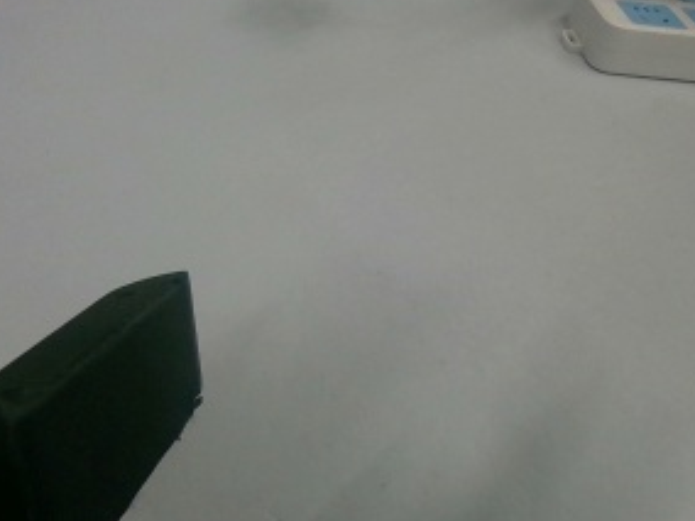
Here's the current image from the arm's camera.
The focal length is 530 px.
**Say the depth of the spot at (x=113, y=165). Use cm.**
22.3 centimeters

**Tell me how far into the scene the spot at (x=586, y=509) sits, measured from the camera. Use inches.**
5.4 inches

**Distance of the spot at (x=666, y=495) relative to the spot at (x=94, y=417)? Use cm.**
14.6 centimeters

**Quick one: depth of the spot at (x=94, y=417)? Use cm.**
6.6 centimeters

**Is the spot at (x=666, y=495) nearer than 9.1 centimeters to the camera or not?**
no

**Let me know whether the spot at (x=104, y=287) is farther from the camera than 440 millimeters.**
no

